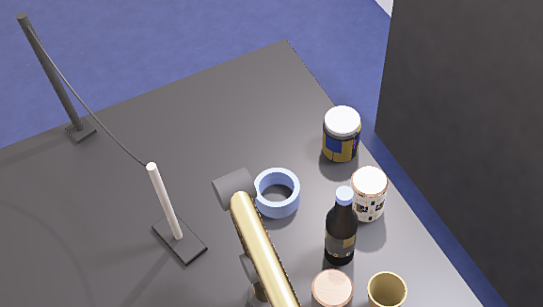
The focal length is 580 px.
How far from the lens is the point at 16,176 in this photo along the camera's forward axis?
134.3 centimetres

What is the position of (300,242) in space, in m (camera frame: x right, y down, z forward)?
(0.061, 0.185, 1.205)

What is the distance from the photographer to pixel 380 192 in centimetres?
113.9

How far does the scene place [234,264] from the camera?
118.4 centimetres

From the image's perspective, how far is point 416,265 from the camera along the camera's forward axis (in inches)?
45.79

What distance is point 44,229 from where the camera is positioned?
4.120 feet

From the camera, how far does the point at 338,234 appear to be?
3.489 ft

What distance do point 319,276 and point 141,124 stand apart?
62.0 cm

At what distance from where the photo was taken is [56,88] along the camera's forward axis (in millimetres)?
1266

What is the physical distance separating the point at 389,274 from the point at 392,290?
0.049m

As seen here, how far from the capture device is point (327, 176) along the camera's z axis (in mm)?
1297

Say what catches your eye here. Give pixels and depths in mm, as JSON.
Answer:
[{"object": "can", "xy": [331, 298], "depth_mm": 1017}, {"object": "bottle", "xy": [341, 229], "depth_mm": 1052}, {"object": "cup", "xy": [386, 295], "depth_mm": 1113}]

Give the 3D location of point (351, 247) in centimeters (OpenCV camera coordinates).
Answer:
(15.4, 18.0, 111.6)

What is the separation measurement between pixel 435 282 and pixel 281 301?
17.28 inches
